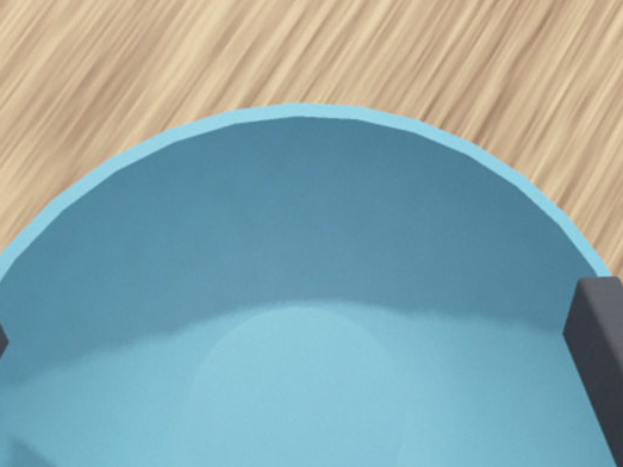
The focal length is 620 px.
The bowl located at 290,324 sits 184 mm from the camera.
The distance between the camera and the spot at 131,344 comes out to 171 mm.
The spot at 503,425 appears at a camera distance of 177 mm.
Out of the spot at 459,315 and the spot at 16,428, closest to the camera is the spot at 16,428.
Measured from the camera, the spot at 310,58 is 192 mm away.
